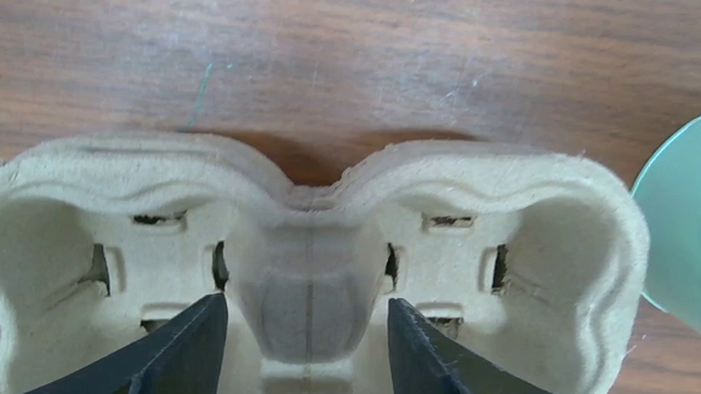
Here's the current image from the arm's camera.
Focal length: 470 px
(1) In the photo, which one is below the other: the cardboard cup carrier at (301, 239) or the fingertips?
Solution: the fingertips
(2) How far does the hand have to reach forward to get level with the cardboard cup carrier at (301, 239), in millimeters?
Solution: 12 mm
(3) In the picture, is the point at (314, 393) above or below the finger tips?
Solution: below
